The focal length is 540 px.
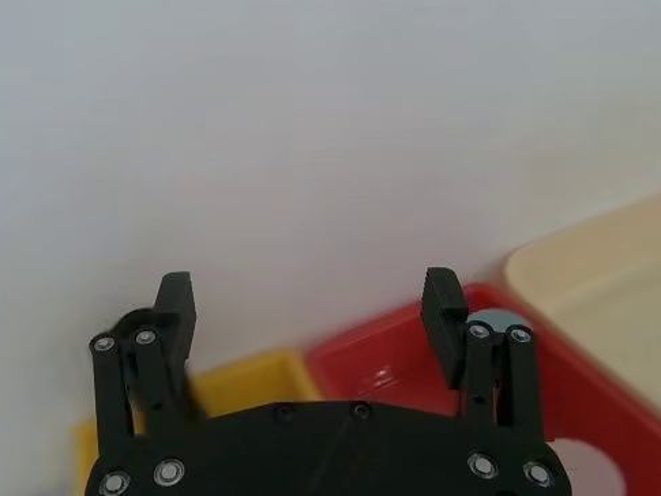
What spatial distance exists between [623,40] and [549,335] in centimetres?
25.3

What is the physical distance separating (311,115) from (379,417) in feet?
0.86

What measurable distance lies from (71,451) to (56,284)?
0.16m

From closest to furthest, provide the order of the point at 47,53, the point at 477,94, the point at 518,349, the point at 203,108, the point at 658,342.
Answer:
the point at 518,349, the point at 47,53, the point at 203,108, the point at 477,94, the point at 658,342

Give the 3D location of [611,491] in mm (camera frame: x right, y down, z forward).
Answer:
(151, 131, 300)

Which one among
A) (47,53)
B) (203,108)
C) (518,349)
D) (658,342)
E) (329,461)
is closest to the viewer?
(329,461)

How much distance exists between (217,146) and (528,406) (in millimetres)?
246

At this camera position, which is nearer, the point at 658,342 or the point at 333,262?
the point at 333,262

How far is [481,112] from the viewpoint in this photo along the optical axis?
41.5 centimetres

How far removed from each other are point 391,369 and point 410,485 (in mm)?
377

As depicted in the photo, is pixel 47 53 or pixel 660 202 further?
pixel 660 202

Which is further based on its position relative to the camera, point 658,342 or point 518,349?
point 658,342

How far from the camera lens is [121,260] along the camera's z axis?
1.084ft

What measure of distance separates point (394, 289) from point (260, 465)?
0.36 m

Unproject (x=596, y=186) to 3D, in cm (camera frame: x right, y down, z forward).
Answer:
(24.7, -5.8, 51.6)

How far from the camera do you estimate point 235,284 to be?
379mm

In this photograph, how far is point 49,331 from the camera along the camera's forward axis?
0.33m

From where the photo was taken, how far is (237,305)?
390 mm

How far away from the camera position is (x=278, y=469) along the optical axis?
0.352 feet

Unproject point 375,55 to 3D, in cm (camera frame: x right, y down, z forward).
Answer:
(2.9, -12.6, 35.2)

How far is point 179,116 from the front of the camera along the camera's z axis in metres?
0.31

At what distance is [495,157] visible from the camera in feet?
1.45

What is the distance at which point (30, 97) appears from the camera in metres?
0.27
